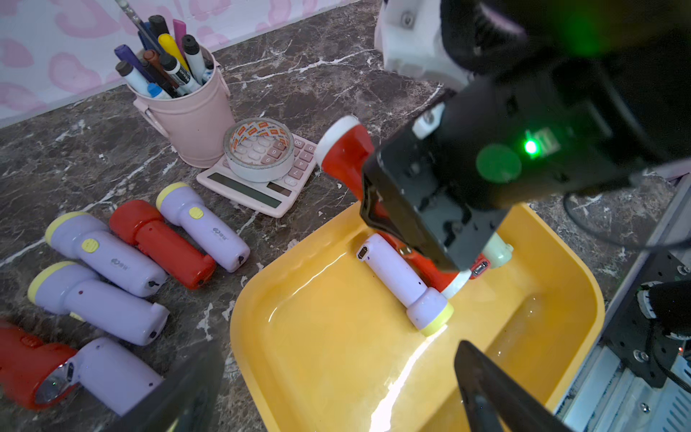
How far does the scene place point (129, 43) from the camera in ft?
1.304

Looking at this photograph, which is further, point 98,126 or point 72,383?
point 98,126

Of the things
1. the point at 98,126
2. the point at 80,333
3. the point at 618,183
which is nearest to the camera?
the point at 618,183

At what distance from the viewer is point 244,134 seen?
1.140 feet

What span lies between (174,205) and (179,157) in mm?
107

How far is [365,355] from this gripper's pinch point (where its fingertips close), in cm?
21.0

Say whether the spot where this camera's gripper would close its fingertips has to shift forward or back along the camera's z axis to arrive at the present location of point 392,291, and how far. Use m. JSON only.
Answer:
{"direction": "forward", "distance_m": 0.191}

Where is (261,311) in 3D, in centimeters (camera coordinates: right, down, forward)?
(-8.5, 9.9, 26.5)

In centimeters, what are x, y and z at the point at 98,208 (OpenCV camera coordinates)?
(-31.3, -0.7, 31.4)

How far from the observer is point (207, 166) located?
349mm

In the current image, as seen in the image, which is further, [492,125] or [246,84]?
[246,84]

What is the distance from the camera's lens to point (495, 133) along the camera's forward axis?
0.088m

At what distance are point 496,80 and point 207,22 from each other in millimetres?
546

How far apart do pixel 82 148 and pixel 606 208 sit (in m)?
0.817

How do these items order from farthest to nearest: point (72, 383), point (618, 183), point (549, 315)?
point (549, 315), point (72, 383), point (618, 183)

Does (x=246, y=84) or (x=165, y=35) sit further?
(x=246, y=84)

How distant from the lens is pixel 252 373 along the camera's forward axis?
20.1 cm

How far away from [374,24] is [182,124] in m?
0.465

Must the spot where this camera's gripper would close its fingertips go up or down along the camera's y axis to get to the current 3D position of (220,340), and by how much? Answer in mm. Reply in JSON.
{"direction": "down", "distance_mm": 81}

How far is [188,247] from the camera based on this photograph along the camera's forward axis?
11.00 inches

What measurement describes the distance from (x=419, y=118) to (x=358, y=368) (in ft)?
0.848

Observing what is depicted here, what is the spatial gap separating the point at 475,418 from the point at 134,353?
0.326 metres

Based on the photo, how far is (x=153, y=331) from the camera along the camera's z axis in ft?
0.823

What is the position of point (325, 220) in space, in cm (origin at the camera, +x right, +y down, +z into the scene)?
(-1.8, 0.8, 33.9)

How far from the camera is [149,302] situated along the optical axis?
0.856 feet

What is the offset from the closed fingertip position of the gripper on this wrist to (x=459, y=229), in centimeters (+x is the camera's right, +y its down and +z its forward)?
(5.6, -4.4, 1.8)

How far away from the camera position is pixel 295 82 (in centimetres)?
43.7
